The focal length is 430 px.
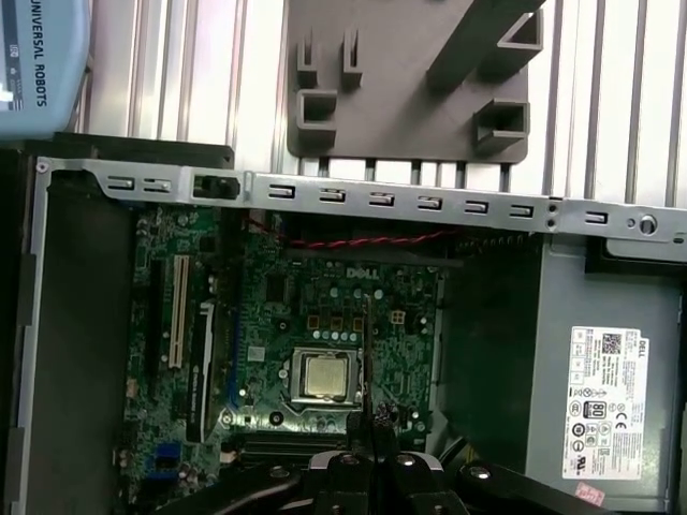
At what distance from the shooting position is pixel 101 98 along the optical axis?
0.340 m

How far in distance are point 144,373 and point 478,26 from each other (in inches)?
13.46

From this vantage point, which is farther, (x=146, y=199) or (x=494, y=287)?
(x=494, y=287)

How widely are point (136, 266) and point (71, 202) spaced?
11.9cm

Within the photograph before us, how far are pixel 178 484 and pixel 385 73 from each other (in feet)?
1.221

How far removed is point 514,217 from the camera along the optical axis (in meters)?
0.196

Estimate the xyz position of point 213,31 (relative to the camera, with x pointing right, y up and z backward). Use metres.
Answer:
(-0.108, 0.190, -0.348)

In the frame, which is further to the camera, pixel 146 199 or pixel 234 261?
pixel 234 261

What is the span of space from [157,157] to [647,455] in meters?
0.289

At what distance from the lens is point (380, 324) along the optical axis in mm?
348

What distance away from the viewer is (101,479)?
0.984 ft

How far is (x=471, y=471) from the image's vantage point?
0.111m

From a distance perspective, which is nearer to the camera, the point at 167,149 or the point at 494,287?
the point at 167,149

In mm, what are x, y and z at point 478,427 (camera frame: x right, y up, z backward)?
(87, -107, -273)

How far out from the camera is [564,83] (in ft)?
1.222

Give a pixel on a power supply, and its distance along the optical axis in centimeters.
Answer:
(608, 396), 21.4 centimeters

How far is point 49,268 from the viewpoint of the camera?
194 mm

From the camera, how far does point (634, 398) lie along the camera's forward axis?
0.215m
